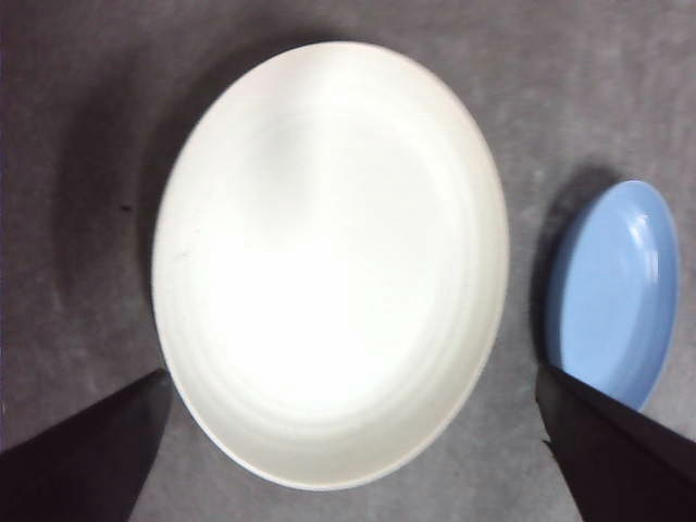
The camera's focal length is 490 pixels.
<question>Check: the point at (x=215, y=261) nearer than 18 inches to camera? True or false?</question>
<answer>true</answer>
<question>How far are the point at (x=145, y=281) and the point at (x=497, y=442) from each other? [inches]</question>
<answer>10.3</answer>
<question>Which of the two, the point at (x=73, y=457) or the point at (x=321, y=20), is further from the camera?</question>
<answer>point at (x=321, y=20)</answer>
